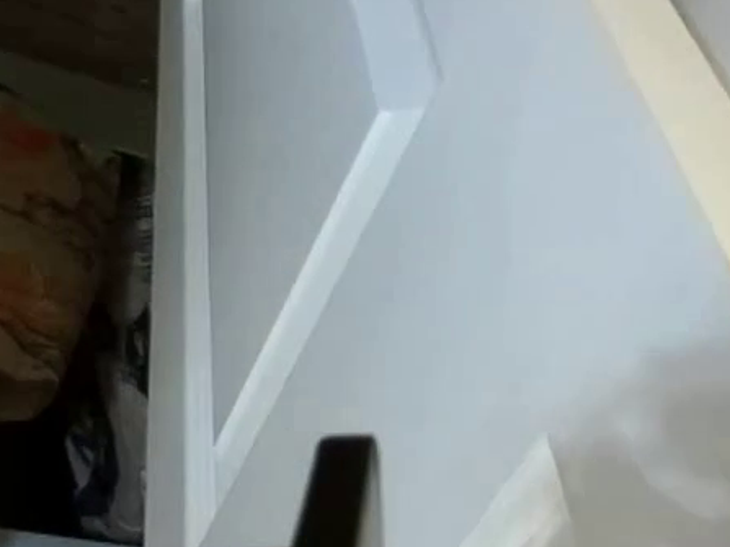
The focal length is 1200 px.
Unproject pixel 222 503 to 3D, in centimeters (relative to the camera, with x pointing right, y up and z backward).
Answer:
(-6.9, -11.4, -59.1)

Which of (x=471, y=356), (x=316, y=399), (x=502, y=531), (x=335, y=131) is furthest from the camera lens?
(x=335, y=131)

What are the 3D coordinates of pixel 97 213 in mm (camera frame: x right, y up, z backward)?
(-265, 58, -1241)

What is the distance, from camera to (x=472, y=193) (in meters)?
0.402

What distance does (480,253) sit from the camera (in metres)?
0.383

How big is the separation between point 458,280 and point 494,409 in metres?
0.063

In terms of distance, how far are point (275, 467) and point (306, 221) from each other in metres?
0.120

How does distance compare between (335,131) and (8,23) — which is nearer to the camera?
(335,131)

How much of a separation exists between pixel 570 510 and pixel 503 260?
0.096m

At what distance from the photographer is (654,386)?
0.270 meters

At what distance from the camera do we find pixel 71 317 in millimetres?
1120

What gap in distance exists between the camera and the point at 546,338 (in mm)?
325

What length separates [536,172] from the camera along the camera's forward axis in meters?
0.360

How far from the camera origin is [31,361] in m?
1.060

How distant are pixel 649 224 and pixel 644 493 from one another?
69 millimetres

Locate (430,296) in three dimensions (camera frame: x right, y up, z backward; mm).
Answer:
(23, -8, -413)

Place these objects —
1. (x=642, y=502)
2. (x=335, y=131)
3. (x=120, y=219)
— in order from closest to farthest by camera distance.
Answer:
(x=642, y=502)
(x=335, y=131)
(x=120, y=219)

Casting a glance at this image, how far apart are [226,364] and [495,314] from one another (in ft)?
1.059

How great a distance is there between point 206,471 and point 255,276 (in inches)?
4.30

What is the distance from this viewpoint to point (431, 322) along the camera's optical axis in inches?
16.02

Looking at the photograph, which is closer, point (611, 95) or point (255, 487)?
point (611, 95)

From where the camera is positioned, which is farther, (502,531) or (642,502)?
(502,531)

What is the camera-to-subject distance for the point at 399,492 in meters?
0.395
